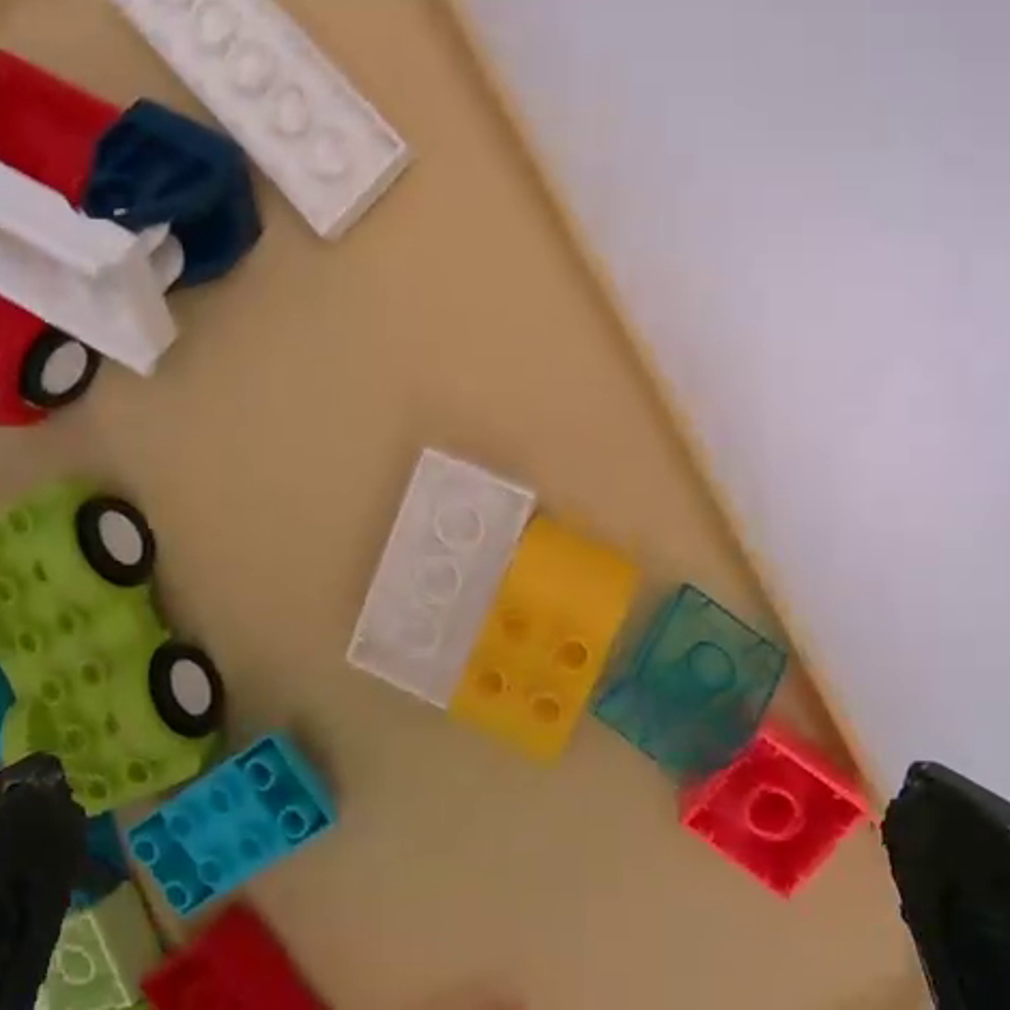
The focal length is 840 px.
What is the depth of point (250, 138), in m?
0.224
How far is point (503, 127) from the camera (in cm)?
21.7
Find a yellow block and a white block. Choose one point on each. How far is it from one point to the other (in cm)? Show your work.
Yellow block: at (549, 635), depth: about 21.0 cm
White block: at (441, 574), depth: about 22.5 cm
Offset in the image plane: about 3.1 cm
Depth offset = 22.5 - 21.0 = 1.5 cm
Distance = sqrt(offset in the image plane^2 + depth offset^2) = sqrt(3.1^2 + 1.5^2) = 3.4 cm
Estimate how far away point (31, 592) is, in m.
0.246
